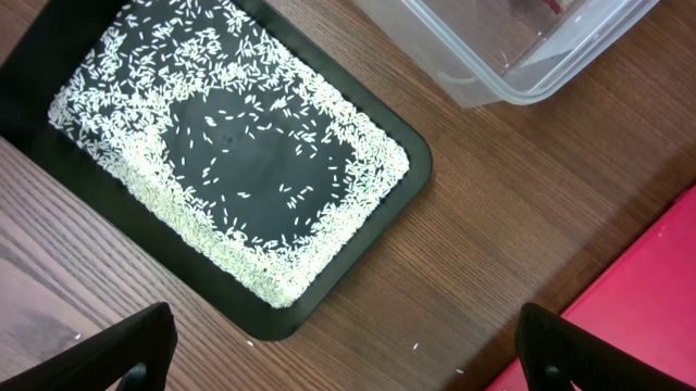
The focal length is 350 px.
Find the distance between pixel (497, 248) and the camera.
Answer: 11.3 in.
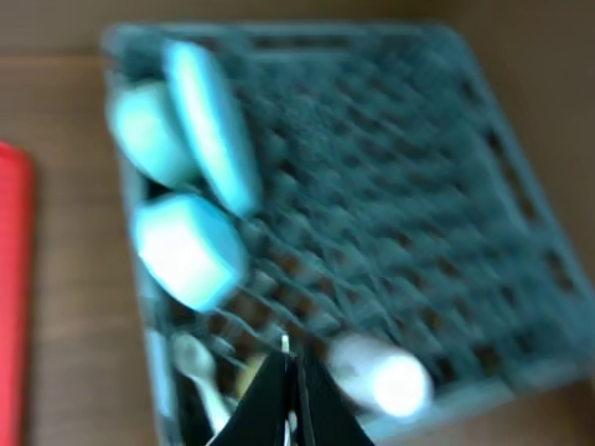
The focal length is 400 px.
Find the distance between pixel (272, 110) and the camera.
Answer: 21.2 in.
